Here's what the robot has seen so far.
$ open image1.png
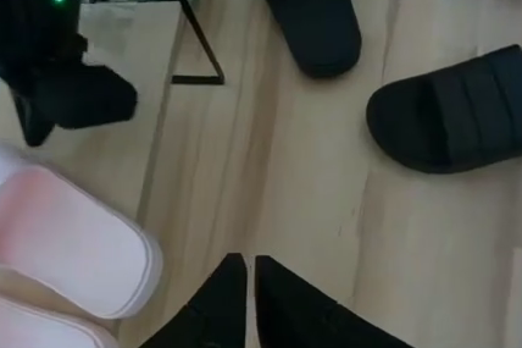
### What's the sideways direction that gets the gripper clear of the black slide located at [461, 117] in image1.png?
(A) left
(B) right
A

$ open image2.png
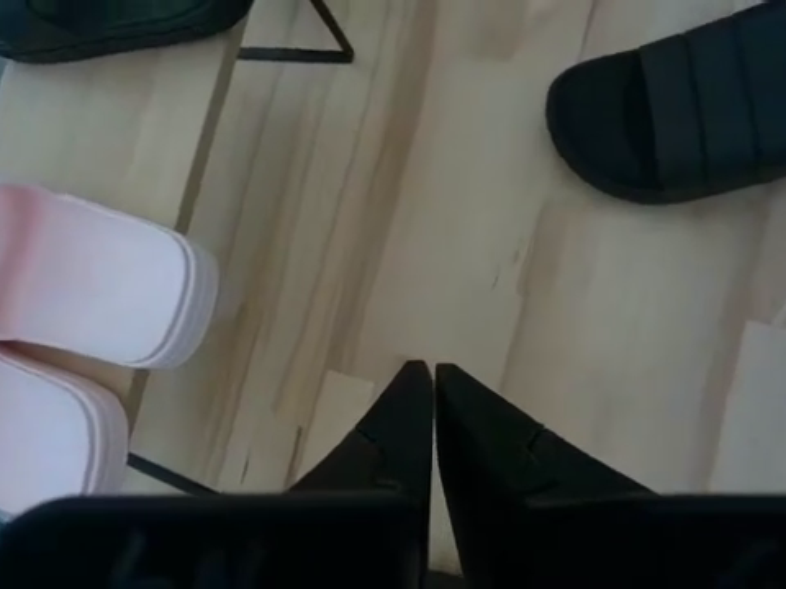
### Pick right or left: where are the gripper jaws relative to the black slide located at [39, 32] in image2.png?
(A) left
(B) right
B

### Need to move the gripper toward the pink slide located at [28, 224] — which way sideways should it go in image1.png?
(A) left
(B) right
A

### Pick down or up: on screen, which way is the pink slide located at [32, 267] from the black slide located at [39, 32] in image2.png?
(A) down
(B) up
A

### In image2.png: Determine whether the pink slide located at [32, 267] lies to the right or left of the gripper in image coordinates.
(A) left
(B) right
A

